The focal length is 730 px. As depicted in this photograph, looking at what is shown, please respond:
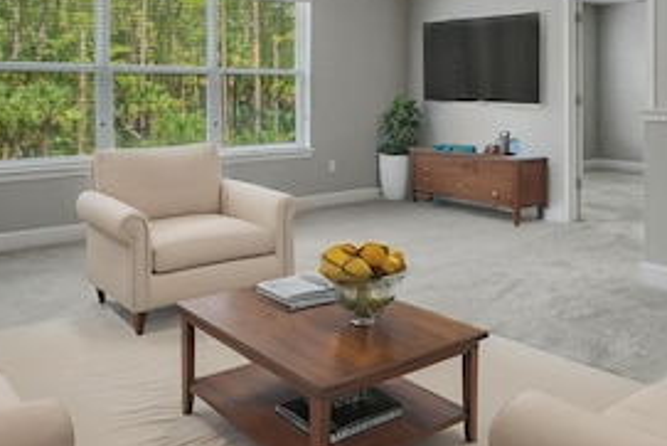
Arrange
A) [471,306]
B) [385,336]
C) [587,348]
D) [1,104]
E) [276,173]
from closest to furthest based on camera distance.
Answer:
[385,336] < [587,348] < [471,306] < [1,104] < [276,173]

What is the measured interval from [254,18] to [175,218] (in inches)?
120

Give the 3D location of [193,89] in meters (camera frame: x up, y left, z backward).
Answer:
(1.20, 1.19, -6.68)

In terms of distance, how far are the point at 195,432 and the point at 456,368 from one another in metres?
1.08

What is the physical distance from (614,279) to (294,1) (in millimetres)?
4169

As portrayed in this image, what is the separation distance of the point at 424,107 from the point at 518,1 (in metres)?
1.70

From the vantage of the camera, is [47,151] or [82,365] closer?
[82,365]

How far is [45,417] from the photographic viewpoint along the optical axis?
5.03 feet

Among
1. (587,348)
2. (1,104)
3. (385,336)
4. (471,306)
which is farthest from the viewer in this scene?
(1,104)

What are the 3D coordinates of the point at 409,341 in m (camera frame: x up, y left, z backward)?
(-0.38, -0.27, -2.48)

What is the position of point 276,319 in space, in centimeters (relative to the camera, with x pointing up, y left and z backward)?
(-33, 18, -280)

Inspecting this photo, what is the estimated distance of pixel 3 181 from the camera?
19.3 feet

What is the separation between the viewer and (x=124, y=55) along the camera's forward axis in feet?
20.6

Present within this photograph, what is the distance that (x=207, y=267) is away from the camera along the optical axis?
4.05 meters

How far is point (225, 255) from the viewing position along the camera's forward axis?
4.10 m

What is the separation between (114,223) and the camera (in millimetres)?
3902

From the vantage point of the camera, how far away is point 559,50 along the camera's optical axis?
610cm

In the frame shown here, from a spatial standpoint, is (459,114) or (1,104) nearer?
(1,104)

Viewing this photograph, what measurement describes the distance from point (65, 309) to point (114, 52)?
2627 mm

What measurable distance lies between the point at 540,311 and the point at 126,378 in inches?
80.1

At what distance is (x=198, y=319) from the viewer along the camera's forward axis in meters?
2.86

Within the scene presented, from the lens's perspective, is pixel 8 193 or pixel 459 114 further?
pixel 459 114

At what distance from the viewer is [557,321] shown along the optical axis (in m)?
3.78
